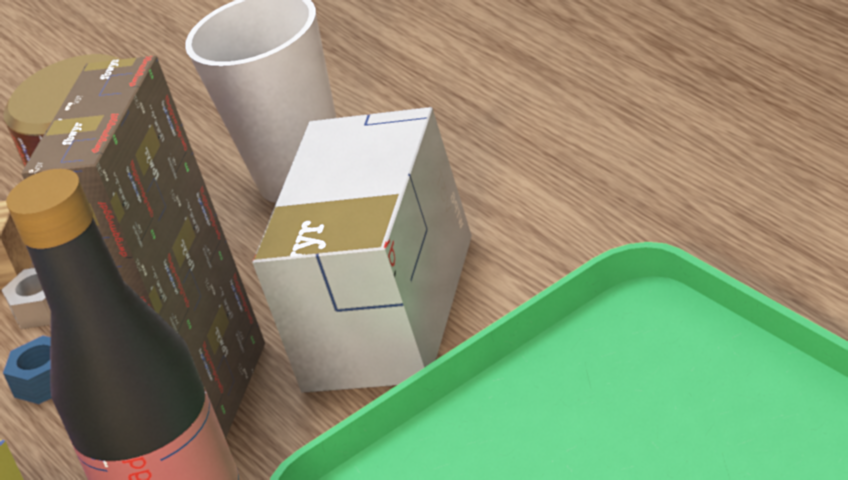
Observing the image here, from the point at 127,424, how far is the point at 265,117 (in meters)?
0.348

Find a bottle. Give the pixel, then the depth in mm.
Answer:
(113, 350), 950 mm

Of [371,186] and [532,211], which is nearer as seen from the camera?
[371,186]

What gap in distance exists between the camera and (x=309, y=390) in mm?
1167

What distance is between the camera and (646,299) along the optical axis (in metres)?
1.154

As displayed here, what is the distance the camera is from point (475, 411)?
111.7 cm

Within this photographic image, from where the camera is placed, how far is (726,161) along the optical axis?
123.7 cm

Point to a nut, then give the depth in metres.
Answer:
(30, 371), 1.217 metres

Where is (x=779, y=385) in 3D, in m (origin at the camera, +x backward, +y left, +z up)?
(-1.075, -0.162, -0.066)

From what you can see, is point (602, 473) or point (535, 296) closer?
point (602, 473)

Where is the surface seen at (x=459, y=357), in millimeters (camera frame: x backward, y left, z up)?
(-1130, -17, -56)

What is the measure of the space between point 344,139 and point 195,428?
255 millimetres

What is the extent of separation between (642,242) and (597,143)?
5.27 inches

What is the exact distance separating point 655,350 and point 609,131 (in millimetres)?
204

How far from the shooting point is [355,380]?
1157 mm

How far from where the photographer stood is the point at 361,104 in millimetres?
1383

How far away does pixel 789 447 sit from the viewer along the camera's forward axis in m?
1.040

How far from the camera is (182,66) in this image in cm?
147.8

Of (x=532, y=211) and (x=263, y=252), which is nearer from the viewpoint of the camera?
(x=263, y=252)
